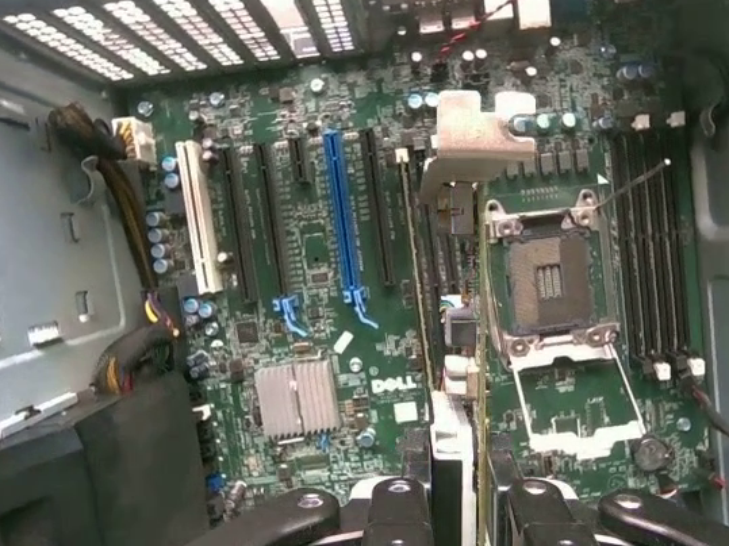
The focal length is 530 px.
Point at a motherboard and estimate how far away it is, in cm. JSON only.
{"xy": [338, 296], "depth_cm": 31.6}
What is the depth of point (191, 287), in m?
0.312
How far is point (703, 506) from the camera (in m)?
0.342
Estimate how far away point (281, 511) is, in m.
0.095
